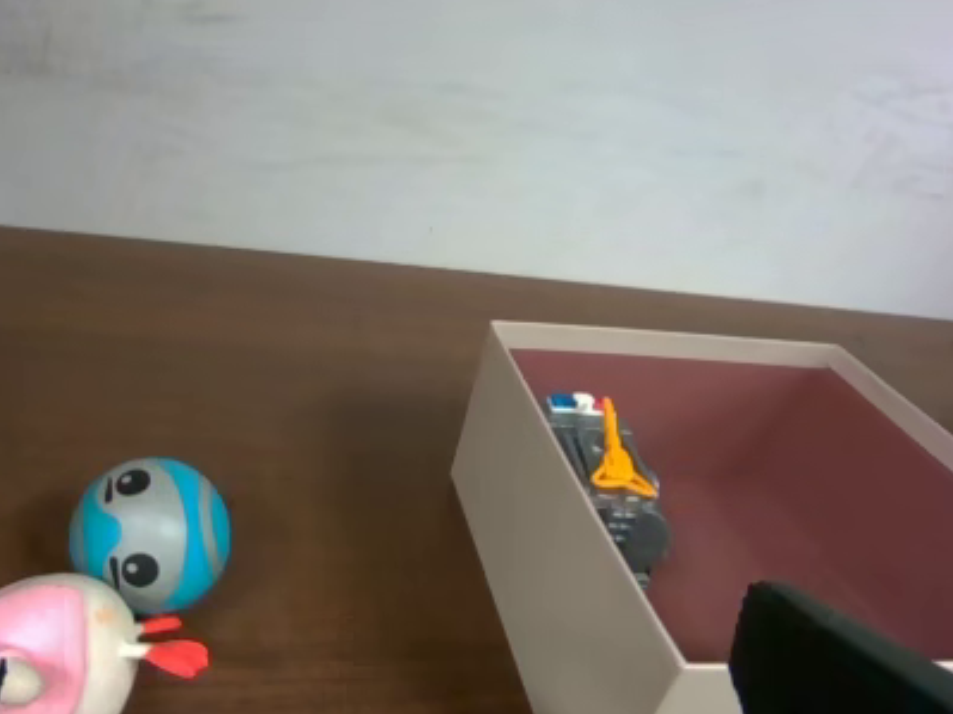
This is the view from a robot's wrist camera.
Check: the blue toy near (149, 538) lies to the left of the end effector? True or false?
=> true
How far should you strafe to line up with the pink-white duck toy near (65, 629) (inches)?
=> left 3.6 in
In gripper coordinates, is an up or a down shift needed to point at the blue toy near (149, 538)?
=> down
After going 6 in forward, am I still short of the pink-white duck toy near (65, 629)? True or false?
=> false
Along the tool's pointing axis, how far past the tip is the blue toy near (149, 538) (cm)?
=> 14.3 cm
